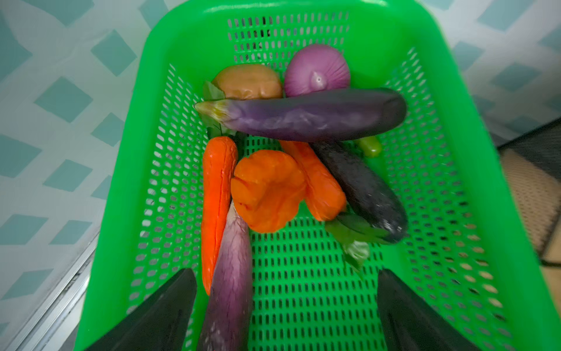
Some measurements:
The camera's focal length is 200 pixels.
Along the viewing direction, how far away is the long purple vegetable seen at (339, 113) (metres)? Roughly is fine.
0.18 m

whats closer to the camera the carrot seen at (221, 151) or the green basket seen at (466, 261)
the green basket

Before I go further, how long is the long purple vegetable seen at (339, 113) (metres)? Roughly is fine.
0.18 m

